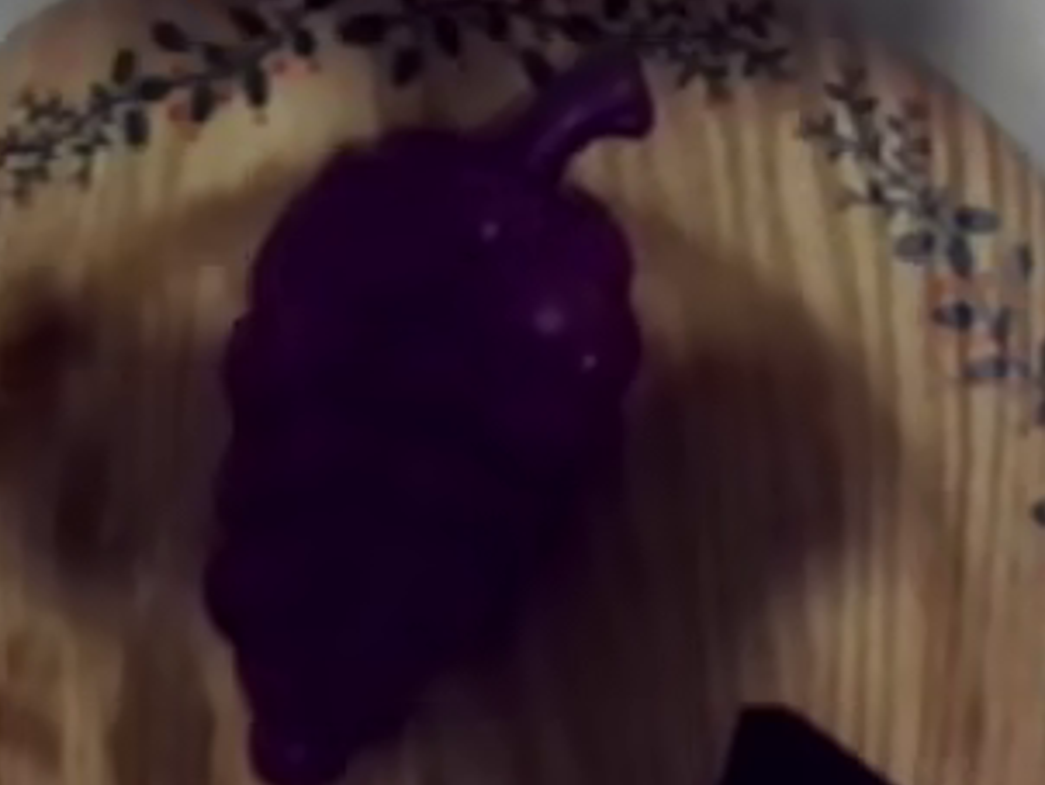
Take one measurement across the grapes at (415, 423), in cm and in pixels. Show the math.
True size ≈ 6.3 cm
Opposite edges: (226, 406), (619, 442)
Apparent size = sqrt((619 - 226)^2 + (442 - 406)^2) = 395 px
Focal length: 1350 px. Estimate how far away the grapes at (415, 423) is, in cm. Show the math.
Depth = focal length * true size / apparent size = 1350 * 6.3 / 395 = 21.5 cm
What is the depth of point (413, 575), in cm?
20.5
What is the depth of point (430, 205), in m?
0.19
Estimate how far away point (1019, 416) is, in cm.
20.9
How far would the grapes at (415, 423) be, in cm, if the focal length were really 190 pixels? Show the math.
Depth = focal length * true size / apparent size = 190 * 6.3 / 395 = 3.0 cm
